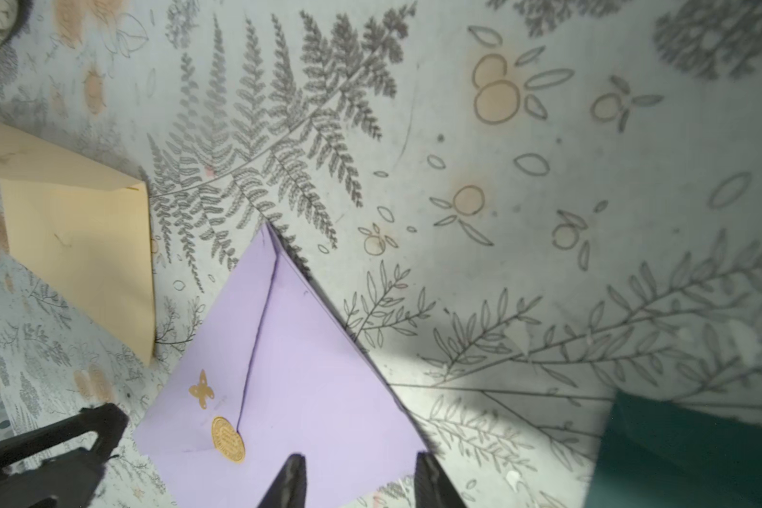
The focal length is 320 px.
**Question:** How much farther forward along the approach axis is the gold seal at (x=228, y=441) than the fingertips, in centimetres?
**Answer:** 6.7 centimetres.

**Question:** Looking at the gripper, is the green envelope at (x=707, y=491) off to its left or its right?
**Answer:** Right.

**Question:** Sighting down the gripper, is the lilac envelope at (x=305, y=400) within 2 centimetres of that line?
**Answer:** No.

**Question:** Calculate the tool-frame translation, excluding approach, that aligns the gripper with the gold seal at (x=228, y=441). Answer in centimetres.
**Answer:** Left by 7.8 centimetres, then down by 7.1 centimetres.

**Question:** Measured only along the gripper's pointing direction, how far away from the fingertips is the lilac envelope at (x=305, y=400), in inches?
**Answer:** 1.8 inches.

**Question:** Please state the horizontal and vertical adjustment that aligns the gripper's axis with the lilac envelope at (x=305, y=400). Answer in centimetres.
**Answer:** Left by 2.6 centimetres, then down by 2.0 centimetres.

